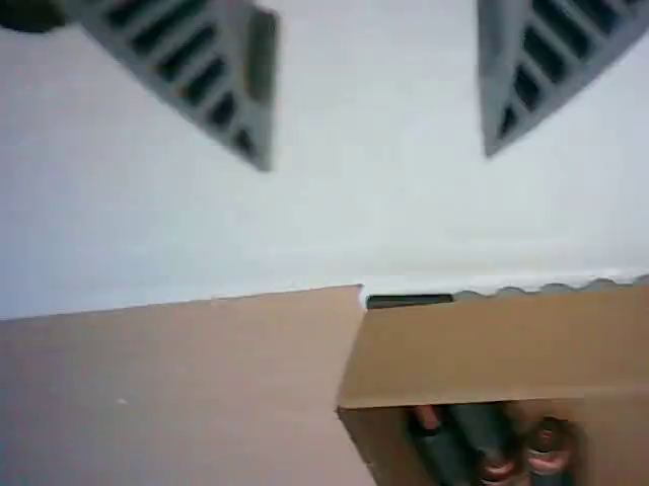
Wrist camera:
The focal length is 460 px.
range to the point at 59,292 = 23.1 centimeters
